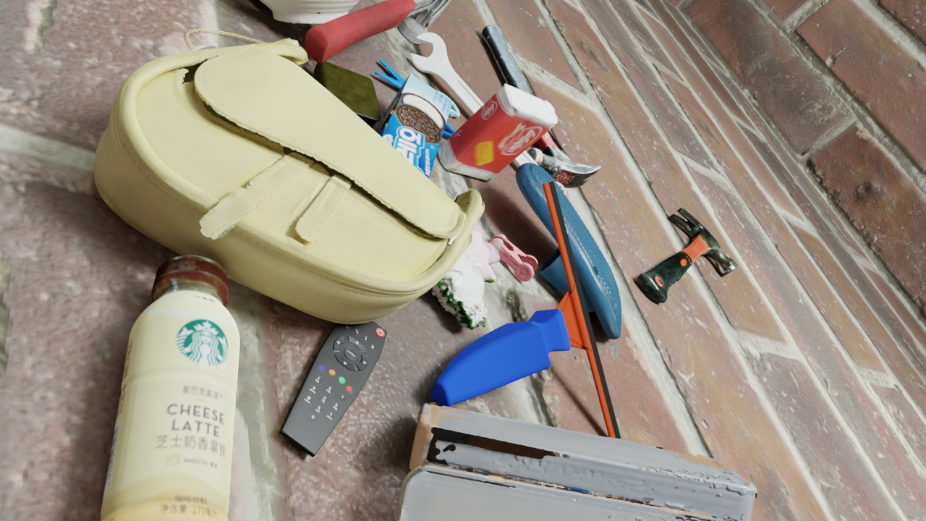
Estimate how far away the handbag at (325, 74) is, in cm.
61.7
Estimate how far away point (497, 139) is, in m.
0.70
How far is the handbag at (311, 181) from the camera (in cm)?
44.5
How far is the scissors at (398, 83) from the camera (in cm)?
78.0
